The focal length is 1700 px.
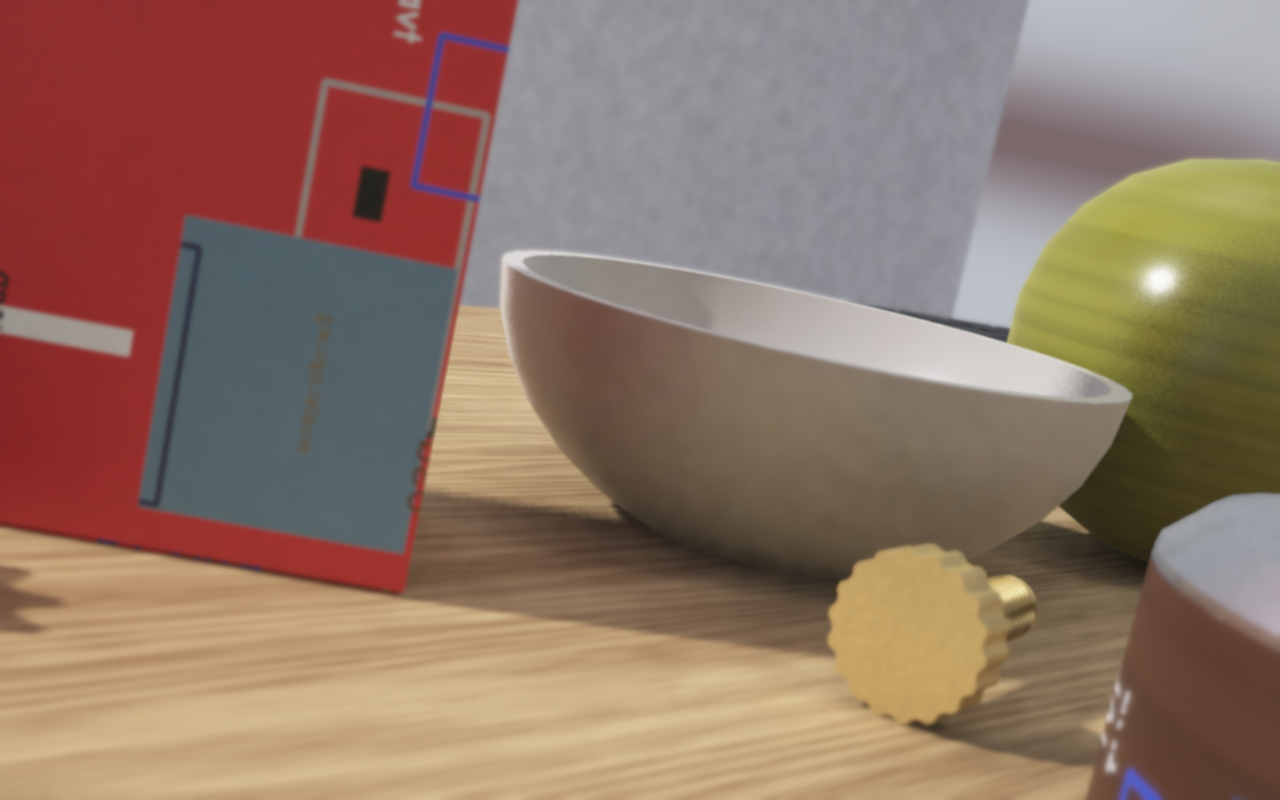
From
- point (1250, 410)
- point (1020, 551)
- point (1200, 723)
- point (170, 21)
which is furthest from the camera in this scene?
point (1020, 551)

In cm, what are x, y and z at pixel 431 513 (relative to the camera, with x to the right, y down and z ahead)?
(-2.9, 1.6, 23.2)

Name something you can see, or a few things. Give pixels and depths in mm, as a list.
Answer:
- bowl (795,419): 212 mm

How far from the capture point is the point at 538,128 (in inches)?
162.81

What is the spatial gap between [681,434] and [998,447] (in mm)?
41

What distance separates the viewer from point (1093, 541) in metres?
0.31

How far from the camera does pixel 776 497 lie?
0.22 metres

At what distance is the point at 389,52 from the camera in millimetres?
181

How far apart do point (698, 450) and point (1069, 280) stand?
0.311 ft

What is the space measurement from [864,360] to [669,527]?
0.240 feet

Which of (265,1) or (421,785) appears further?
(265,1)

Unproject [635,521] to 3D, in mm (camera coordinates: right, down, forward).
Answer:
(-1, 18, 253)

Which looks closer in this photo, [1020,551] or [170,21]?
[170,21]

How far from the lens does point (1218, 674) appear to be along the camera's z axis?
0.429ft

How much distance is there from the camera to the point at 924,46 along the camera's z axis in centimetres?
503.8

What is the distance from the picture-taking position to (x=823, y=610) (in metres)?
0.23

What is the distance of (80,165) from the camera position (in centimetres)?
18.1
